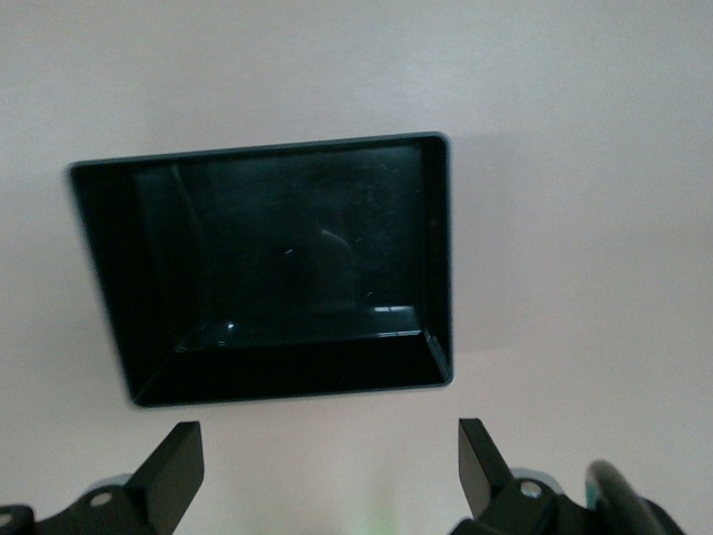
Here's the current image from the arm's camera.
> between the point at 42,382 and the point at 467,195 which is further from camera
The point at 42,382
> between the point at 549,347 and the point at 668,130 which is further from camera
The point at 549,347
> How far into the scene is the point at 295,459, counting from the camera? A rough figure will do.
Approx. 58 cm
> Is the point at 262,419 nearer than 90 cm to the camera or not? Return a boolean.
True
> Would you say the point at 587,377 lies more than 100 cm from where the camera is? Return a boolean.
False
